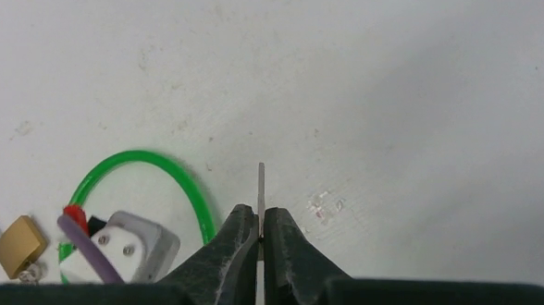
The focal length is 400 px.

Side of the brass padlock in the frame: left.
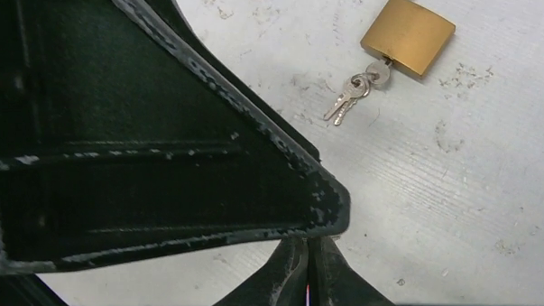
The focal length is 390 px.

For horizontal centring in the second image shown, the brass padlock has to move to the left.
